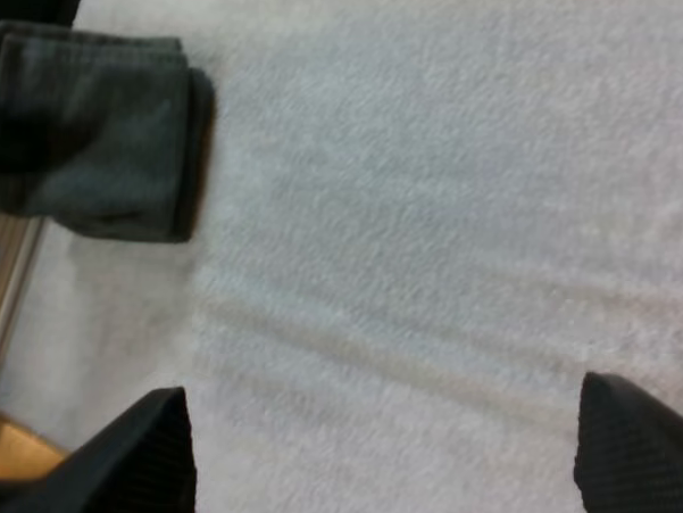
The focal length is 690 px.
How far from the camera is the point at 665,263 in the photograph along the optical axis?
0.36 metres

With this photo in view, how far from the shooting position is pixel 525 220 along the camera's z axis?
0.41 meters

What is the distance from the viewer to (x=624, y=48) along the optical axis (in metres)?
0.41

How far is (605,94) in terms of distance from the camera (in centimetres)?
40.5

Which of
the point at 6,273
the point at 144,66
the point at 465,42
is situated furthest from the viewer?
the point at 6,273

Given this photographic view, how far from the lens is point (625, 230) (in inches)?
14.84

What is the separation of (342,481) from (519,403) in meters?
0.12

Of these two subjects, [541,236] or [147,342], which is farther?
[147,342]

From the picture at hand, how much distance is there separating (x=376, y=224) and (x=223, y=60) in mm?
233

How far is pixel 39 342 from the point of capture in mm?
635

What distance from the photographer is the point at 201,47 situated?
62.0 centimetres

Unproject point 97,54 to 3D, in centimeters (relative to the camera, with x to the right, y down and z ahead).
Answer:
(-18.8, -15.6, 54.2)

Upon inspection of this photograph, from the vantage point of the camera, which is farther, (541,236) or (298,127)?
(298,127)

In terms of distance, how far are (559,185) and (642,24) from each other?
10.4 centimetres

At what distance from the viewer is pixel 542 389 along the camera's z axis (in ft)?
1.24

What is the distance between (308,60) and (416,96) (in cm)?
11.0

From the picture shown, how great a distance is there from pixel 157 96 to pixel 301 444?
29.3 centimetres

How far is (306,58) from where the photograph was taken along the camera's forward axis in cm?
54.6

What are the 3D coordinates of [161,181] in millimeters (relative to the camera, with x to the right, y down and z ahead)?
(-141, -59, 549)

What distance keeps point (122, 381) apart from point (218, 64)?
0.28m

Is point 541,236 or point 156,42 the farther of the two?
point 156,42

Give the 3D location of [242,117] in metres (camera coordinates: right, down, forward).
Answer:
(-0.080, -0.113, 0.567)

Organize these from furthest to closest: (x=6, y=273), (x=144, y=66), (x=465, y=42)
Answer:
(x=6, y=273) → (x=144, y=66) → (x=465, y=42)
